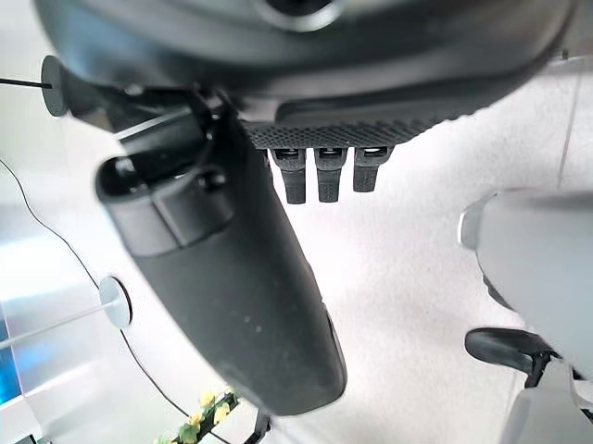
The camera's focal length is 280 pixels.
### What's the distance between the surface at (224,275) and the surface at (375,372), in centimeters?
I get 66.8 centimeters.

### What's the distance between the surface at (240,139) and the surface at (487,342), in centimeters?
I get 58.9 centimeters.

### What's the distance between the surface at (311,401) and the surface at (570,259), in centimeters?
I get 13.9 centimeters.

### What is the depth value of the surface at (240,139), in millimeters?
61 millimeters or so.

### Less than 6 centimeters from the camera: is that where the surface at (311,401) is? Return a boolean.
false

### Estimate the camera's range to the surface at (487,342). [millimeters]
483 millimeters or so.

